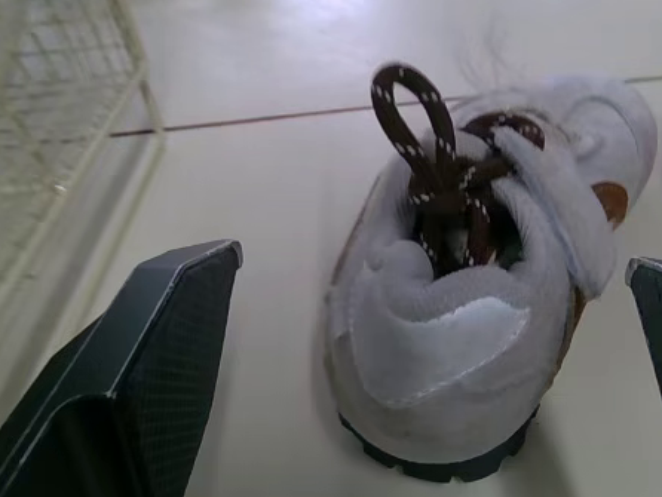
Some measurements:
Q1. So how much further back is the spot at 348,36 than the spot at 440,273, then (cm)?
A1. 18.2 centimeters

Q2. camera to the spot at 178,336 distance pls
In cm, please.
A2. 7.7 centimeters

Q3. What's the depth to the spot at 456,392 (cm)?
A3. 10.3 centimeters

